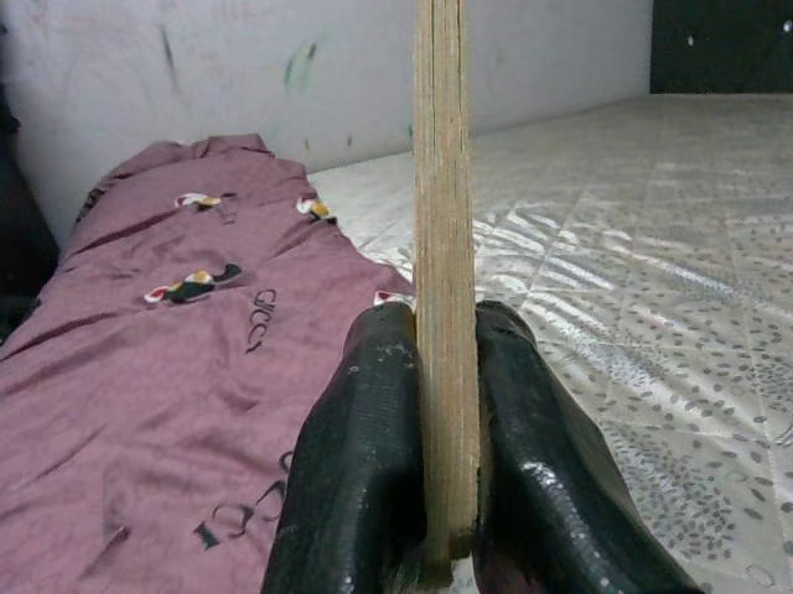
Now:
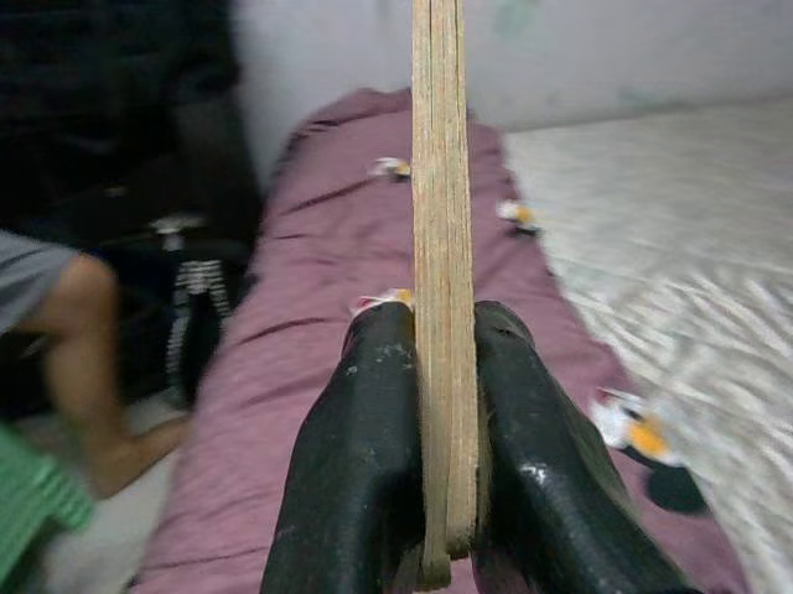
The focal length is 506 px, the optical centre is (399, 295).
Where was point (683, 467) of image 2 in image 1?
hidden
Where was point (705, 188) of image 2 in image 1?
[476, 176]
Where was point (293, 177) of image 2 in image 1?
[88, 222]
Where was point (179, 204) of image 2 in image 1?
out of view
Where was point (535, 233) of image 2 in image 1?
[334, 221]
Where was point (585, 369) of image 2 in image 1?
[369, 285]
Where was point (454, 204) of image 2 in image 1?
moved
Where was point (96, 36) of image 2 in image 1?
out of view
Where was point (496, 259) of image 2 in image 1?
[294, 240]
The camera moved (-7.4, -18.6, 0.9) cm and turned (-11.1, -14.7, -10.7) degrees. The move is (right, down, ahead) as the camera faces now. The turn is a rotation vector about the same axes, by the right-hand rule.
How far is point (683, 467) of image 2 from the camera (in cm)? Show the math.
Same point in image 1: hidden, so can't triangulate
Depth ≈ 43.4 cm
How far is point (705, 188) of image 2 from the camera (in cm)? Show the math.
Same point in image 1: (476, 176)
Lens distortion: small
Without the rotation = (476, 176) rotated by (11.1, 14.7, 10.7) degrees = (663, 84)
Disparity in y = 84 - 188 = -104 px
Pixels from centre = 84 - 295 = -211 px
Depth = (focal length * move down - pixels from centre * move ahead) / disparity = (506 * (-18.6) - (-211) * 0.9) / (-104) = (-9411.6 - (-189.9)) / (-104) = -9221.7 / (-104) = 88.7 cm
